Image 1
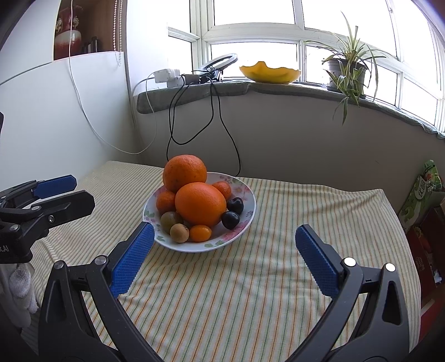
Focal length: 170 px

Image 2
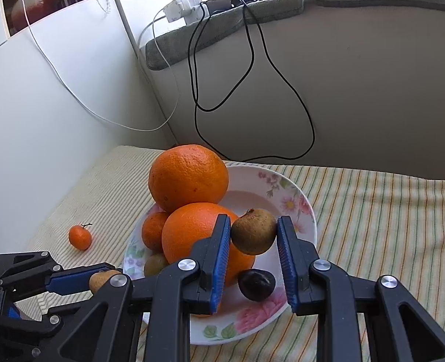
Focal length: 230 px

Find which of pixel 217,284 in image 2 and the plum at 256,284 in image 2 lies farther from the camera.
plum at 256,284 in image 2
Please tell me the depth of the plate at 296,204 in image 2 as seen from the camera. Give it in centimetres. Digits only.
18.1
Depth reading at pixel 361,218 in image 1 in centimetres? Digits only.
22.7
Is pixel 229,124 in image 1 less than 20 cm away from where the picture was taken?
Nope.
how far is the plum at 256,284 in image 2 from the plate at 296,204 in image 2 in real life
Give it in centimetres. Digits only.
7.9
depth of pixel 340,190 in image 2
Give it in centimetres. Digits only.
20.6
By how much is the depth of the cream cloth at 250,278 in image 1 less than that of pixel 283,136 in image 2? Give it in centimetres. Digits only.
28.0
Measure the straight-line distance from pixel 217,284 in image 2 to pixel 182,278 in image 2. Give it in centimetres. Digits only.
1.3
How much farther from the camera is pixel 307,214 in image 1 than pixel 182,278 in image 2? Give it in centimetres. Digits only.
18.7
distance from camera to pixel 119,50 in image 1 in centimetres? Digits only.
42.3
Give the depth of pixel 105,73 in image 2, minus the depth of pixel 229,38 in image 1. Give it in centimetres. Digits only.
-44.3
